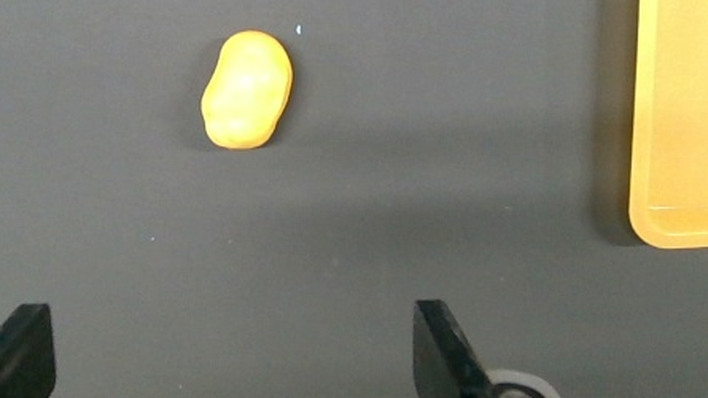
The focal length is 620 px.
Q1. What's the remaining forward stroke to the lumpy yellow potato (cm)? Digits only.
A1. 30.7

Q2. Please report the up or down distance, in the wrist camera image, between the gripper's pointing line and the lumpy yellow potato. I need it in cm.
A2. up by 4.6

